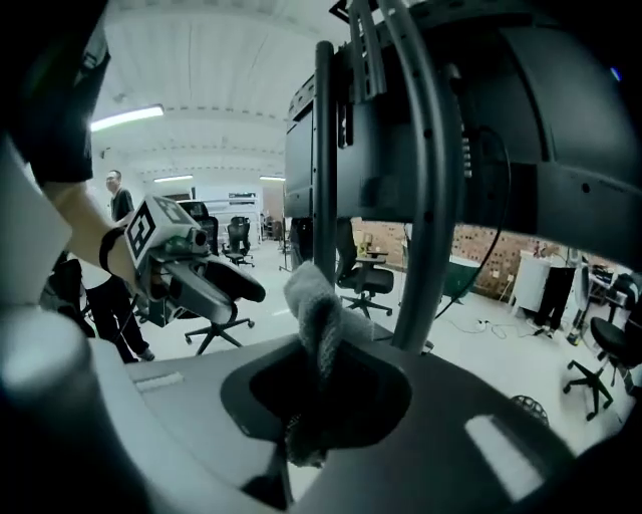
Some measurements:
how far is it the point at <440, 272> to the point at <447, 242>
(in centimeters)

Estimated: 3.5 centimeters.

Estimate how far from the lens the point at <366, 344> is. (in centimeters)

About 7.9 centimeters from the camera.

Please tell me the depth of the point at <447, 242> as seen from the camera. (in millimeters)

Its depth is about 139 millimeters.

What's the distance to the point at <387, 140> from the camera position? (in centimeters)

It's 24.4 centimeters away.

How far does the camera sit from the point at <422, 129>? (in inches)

Estimated at 4.8 inches.

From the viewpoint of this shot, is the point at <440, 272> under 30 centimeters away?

Yes.

